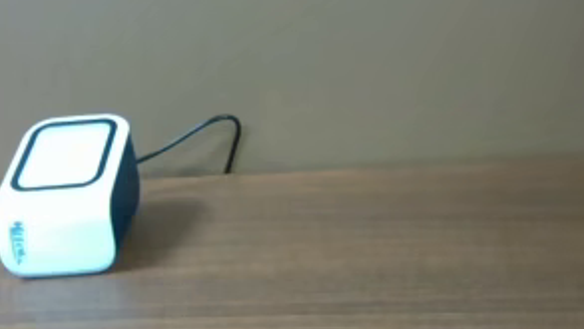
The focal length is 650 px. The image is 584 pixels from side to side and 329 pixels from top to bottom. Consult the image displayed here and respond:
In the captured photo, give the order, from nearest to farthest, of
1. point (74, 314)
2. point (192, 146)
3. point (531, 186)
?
point (74, 314)
point (531, 186)
point (192, 146)

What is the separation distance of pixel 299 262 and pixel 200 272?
7.4cm

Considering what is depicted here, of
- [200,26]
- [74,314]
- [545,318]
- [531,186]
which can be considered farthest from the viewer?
[200,26]

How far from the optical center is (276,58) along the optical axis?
0.603 m

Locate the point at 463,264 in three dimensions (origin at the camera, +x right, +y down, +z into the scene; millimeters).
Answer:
(124, 72, 454)

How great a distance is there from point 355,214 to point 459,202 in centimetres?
8.9

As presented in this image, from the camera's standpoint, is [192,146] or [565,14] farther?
[192,146]

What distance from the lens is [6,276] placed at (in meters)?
0.514

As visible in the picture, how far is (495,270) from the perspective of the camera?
0.442 metres

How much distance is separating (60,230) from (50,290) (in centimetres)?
4.5

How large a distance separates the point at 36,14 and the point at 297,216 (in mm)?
301

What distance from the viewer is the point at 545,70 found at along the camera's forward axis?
1.900 ft

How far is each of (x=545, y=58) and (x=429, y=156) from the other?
14.0 cm

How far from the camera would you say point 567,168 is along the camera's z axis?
22.72 inches

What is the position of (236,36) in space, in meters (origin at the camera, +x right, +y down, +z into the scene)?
(-0.049, -0.115, 0.599)

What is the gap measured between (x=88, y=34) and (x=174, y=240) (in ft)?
0.709

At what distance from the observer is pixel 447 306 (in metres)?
0.412

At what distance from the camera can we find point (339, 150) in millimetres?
634

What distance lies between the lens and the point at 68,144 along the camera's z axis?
1.756 feet

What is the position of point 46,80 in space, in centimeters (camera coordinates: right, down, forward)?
(-23.0, -7.9, 63.6)

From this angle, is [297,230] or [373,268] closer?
[373,268]

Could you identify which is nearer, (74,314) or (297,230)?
(74,314)

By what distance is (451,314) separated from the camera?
40.5 centimetres
